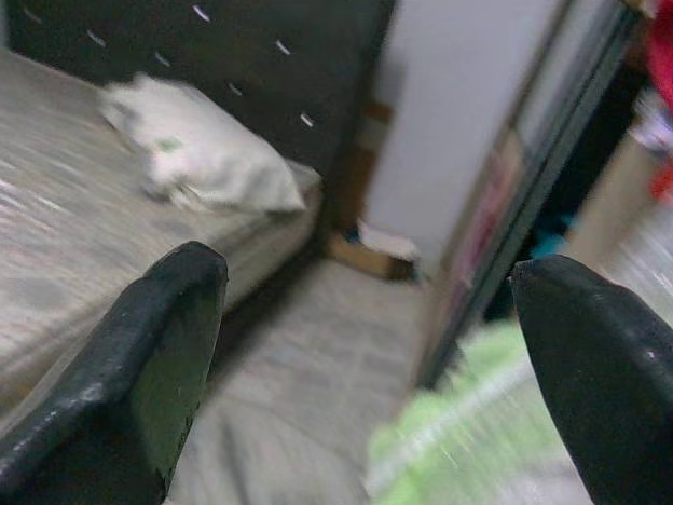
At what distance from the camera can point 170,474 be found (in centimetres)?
7.6

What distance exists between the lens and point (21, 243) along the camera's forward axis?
0.69m

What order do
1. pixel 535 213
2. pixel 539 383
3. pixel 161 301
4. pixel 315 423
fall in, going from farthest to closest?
pixel 315 423
pixel 535 213
pixel 539 383
pixel 161 301

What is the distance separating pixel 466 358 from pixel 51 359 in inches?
22.05

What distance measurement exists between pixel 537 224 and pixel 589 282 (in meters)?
0.86

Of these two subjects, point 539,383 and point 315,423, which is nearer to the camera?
point 539,383

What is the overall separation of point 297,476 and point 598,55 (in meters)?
0.96

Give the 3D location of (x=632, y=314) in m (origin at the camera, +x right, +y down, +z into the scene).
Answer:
(0.047, 0.010, 0.070)

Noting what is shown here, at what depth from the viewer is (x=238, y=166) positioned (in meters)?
0.96

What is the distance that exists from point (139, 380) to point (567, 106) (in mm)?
883

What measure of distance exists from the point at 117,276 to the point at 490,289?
0.70m

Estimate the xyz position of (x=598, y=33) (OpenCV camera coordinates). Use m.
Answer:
(0.434, -0.362, 0.726)

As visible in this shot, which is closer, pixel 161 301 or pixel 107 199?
pixel 161 301

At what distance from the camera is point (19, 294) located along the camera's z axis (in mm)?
590

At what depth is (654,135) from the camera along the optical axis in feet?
1.68

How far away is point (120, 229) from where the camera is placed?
79.8 cm

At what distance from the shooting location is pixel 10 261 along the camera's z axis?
64.0cm

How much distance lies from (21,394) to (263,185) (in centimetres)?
62.0

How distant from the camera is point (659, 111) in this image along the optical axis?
512 mm

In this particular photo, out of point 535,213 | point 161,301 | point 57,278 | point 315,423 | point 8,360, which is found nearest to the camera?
point 161,301

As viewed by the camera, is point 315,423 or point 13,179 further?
point 315,423

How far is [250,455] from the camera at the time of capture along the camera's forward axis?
91.9 cm

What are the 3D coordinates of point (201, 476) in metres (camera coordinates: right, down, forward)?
(-0.263, 0.435, 0.856)
